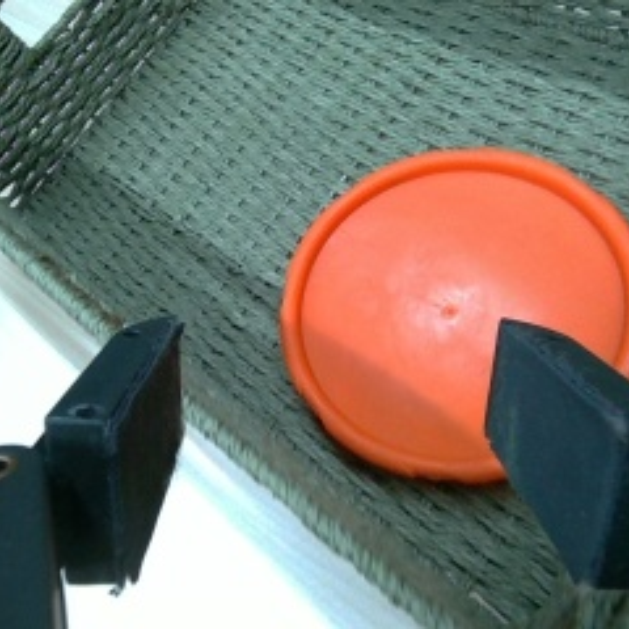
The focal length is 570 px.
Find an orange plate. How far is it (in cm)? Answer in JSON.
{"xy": [470, 239], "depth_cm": 24.9}
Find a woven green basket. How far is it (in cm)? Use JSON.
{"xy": [142, 148], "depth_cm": 37.0}
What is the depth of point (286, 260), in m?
0.300
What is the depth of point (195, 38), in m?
0.387
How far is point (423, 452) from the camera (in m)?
0.226
